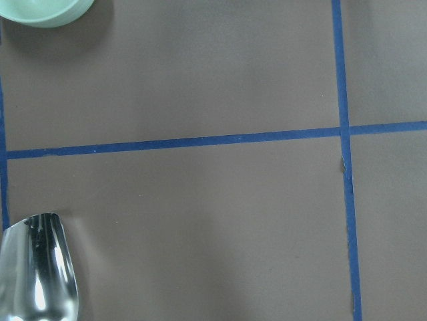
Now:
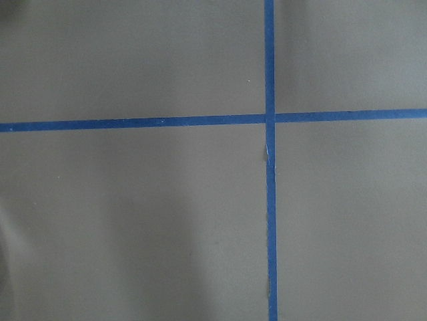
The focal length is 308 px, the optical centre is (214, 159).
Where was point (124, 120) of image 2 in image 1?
[202, 138]
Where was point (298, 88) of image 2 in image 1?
[371, 101]
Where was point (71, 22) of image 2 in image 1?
[153, 50]
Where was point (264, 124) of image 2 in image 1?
[339, 137]
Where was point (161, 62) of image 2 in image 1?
[237, 82]
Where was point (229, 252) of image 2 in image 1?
[310, 266]
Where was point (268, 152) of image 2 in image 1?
[345, 164]
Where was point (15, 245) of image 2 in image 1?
[96, 265]
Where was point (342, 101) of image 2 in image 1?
[415, 111]
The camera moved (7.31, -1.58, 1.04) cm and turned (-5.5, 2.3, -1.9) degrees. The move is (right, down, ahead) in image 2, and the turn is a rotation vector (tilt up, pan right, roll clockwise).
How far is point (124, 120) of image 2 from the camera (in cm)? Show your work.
In image 1: (202, 138)
Lens distortion: small
With the camera's turn undone = (202, 138) rotated by (5.5, -2.3, 1.9) degrees = (191, 107)
Shift in x = 191 − 124 = 67 px
Pixels from centre = 191 − 214 = -23 px
Depth = (focal length × move right − pixels from centre × move ahead) / shift = (308 × 7.31 − (-23) × 1.04) / 67 = (2251.48 − (-23.92)) / 67 = 2275.4 / 67 = 34.0 cm
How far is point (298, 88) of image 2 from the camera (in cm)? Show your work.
In image 1: (371, 101)
Lens distortion: small
With the camera's turn undone = (371, 101) rotated by (5.5, -2.3, 1.9) degrees = (361, 76)
Shift in x = 361 − 298 = 63 px
Pixels from centre = 361 − 214 = 147 px
Depth = (focal length × move right − pixels from centre × move ahead) / shift = (308 × 7.31 − 147 × 1.04) / 63 = (2251.48 − 152.88) / 63 = 2098.6 / 63 = 33.3 cm
